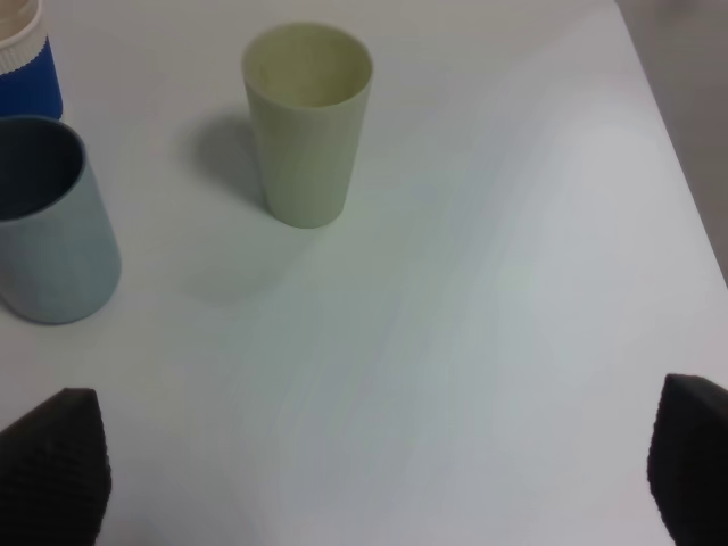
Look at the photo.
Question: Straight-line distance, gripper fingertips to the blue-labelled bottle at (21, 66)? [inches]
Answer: About 15.6in.

